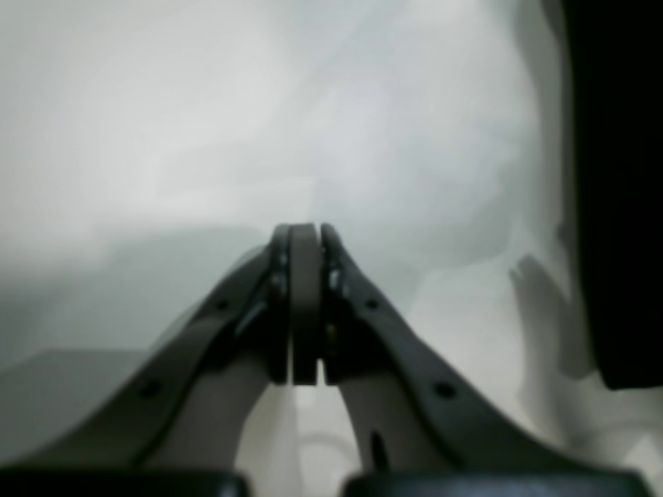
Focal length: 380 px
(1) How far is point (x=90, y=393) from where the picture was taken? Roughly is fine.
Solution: Around 13 centimeters.
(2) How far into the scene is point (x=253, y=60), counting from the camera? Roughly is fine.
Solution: Maybe 14 centimeters.
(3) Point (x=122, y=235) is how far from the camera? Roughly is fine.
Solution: Maybe 13 centimeters.
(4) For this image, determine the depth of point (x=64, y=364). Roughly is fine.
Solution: Roughly 13 centimeters from the viewpoint.
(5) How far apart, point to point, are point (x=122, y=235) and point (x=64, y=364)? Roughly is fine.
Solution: approx 5 centimeters
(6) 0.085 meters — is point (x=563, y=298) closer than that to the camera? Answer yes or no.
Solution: no
